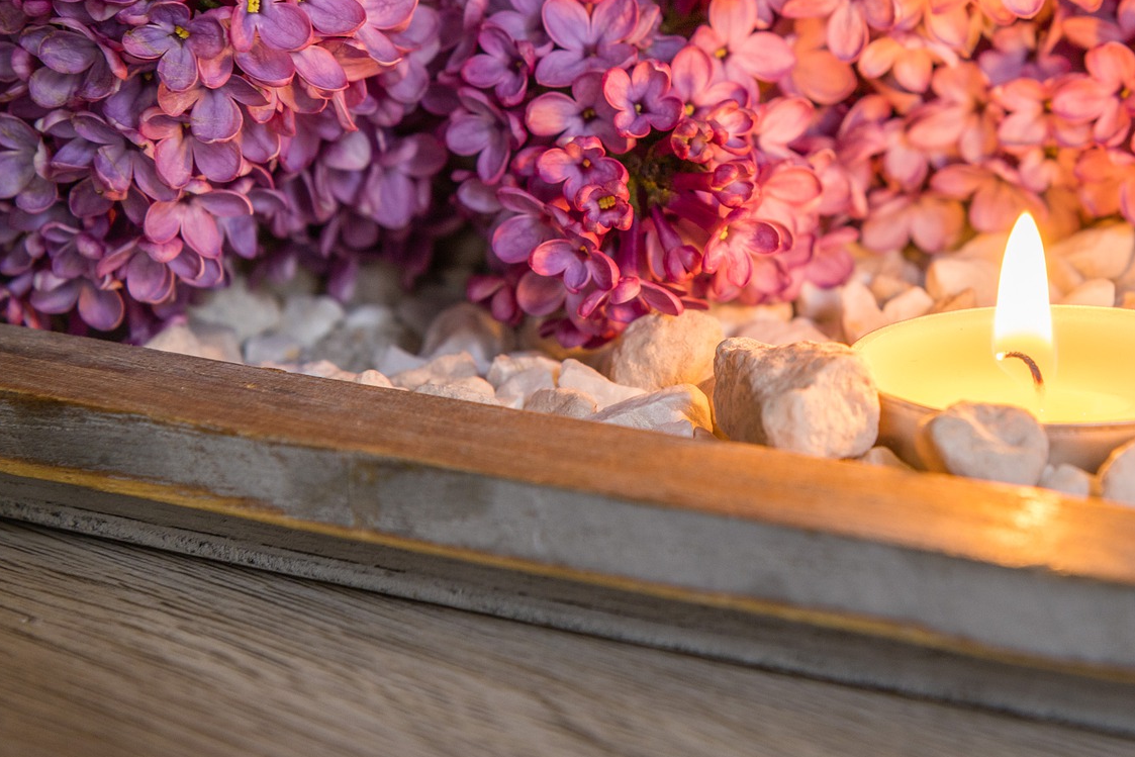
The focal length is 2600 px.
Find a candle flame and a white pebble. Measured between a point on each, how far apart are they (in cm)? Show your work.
Candle flame: pixel (1024, 307), depth ≈ 25.2 cm
White pebble: pixel (796, 396), depth ≈ 23.6 cm
Difference in the image plane ≈ 2.4 cm
Depth difference = 25.2 - 23.6 = 1.6 cm
Straight-line distance = sqrt(difference in the image plane^2 + depth difference^2) = sqrt(2.4^2 + 1.6^2) = 2.9 cm
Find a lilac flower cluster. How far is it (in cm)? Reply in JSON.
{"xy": [176, 48], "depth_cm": 25.0}
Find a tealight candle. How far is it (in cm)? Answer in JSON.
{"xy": [1064, 364], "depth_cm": 26.6}
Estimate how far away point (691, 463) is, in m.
0.223
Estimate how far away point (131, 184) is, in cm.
26.2
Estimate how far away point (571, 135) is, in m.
0.266
